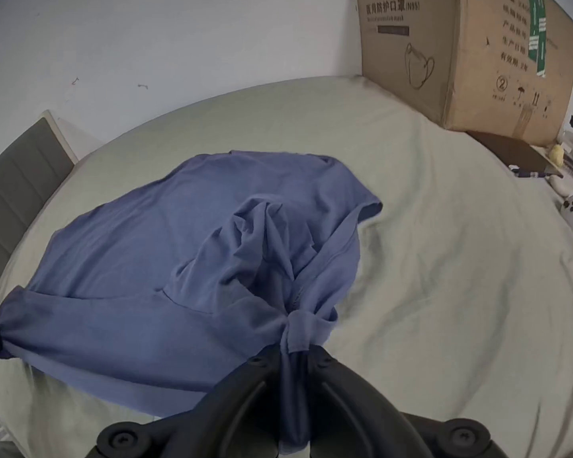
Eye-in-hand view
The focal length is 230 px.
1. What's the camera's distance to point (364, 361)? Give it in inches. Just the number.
5.7
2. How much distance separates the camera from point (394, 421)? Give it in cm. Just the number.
4.4
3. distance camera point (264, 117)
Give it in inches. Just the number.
19.8
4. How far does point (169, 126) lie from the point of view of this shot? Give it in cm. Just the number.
64.2
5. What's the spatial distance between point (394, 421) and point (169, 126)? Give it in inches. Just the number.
32.6
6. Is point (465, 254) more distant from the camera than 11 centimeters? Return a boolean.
True
